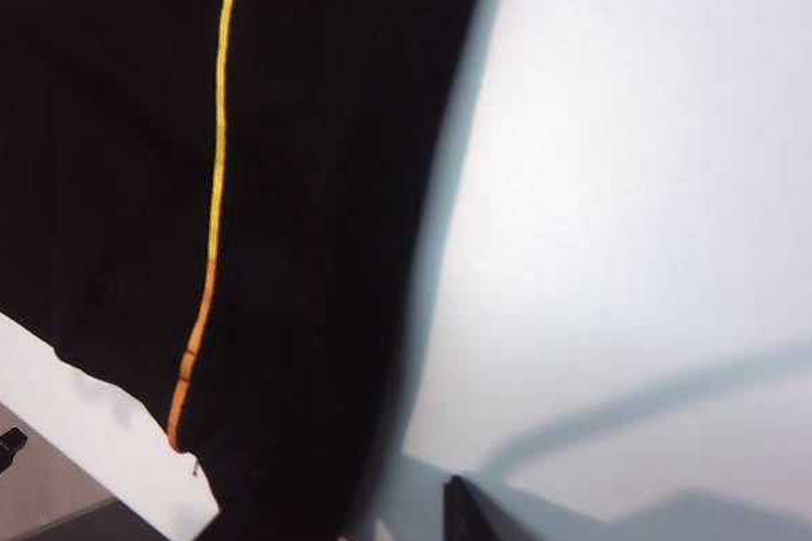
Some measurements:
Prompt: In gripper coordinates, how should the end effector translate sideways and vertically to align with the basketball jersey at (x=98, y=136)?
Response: Move 6.0 cm left and 3.5 cm up.

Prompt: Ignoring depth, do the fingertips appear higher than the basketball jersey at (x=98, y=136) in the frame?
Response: No.

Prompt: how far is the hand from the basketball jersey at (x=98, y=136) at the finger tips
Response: Estimated at 9.3 cm.

